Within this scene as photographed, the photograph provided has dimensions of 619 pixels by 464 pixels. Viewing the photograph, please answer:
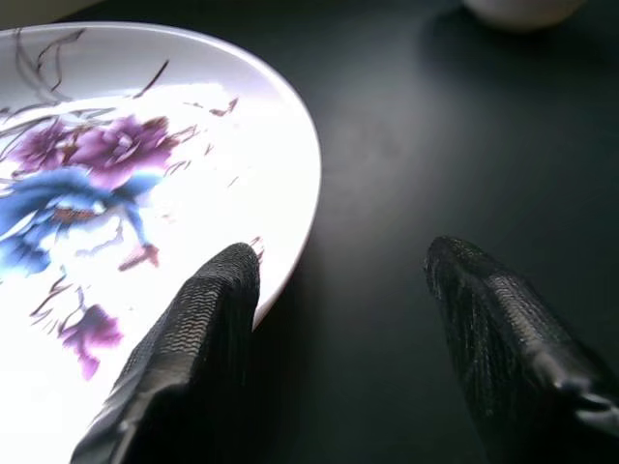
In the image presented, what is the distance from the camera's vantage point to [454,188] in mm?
198

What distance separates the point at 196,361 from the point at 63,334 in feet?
0.291

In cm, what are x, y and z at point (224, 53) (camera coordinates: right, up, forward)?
(-3.9, 7.9, 17.8)

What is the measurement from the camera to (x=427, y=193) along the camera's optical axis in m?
0.195

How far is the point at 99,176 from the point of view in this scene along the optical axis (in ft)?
0.543

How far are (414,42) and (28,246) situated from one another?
0.274m

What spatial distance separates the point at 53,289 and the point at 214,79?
113 millimetres

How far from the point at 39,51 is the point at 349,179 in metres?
0.160

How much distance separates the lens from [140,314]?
5.11 inches

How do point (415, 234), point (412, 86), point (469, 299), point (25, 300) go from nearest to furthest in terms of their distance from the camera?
point (469, 299)
point (25, 300)
point (415, 234)
point (412, 86)

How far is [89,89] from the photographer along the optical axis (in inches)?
7.60

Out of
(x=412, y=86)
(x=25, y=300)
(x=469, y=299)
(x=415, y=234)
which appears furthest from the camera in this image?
(x=412, y=86)

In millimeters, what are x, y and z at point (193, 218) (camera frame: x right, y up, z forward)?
(-46, 3, 156)

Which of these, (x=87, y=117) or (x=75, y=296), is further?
(x=87, y=117)

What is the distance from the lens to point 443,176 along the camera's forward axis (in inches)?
7.98

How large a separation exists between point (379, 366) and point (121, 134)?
0.498 feet

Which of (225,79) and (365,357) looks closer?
(365,357)

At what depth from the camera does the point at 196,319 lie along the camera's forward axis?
6.7 centimetres

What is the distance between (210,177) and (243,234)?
0.033 metres

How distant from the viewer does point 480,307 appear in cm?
7.3

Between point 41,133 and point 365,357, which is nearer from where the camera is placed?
point 365,357

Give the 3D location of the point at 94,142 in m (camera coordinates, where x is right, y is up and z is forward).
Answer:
(-0.098, 0.039, 0.178)

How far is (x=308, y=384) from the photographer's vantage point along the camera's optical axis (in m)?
0.137
